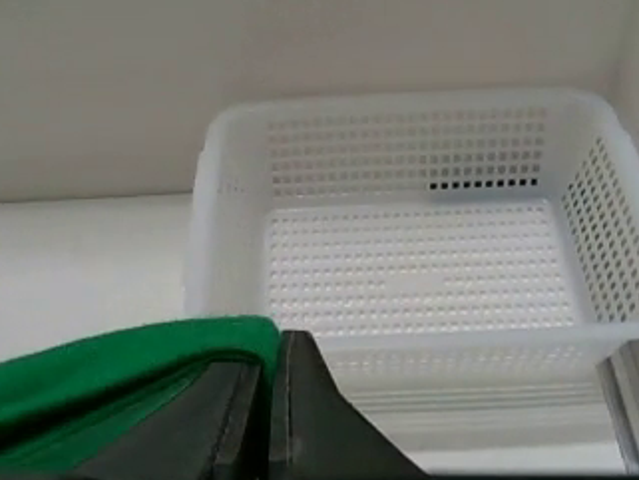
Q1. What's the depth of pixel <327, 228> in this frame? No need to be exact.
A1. 72 centimeters or so.

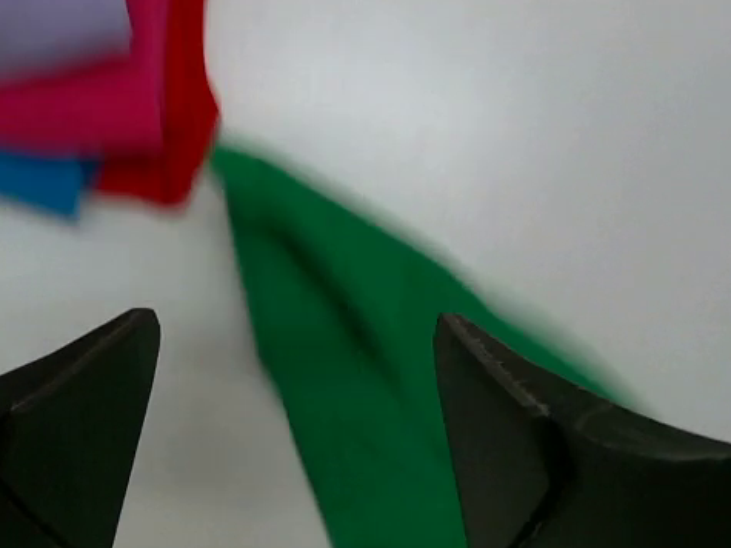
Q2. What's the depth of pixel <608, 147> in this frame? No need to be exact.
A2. 35 centimeters or so.

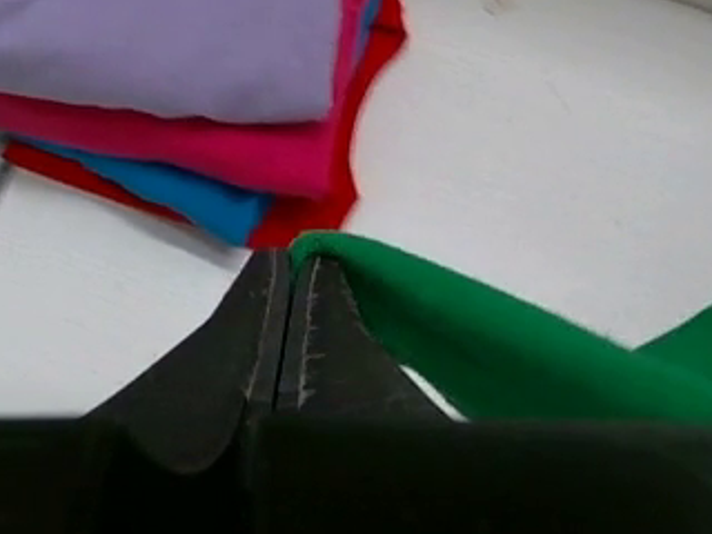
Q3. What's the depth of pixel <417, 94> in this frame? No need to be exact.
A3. 60 centimeters or so.

